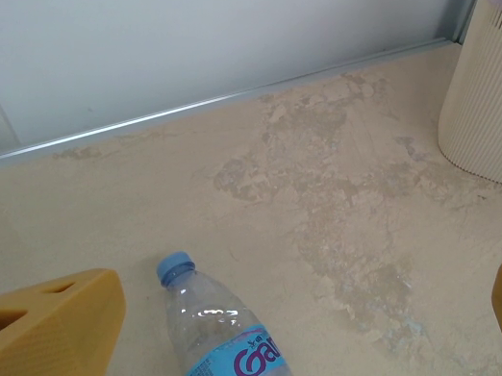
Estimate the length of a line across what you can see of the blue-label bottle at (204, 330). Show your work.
True size ≈ 6.2 cm
Edges: (174, 348), (246, 307)
Size in pixels = √((246 − 174)² + (348 − 307)²) = 83 px
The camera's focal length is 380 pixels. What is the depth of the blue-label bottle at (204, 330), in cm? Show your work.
Depth = focal length × true size ÷ size in pixels = 380 × 6.2 ÷ 83 = 28.4 cm
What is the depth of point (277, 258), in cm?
39.2
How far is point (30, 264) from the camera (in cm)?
35.8
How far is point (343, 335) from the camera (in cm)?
34.0
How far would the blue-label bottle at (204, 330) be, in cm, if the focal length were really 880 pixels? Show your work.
Depth = focal length × true size ÷ size in pixels = 880 × 6.2 ÷ 83 = 65.7 cm
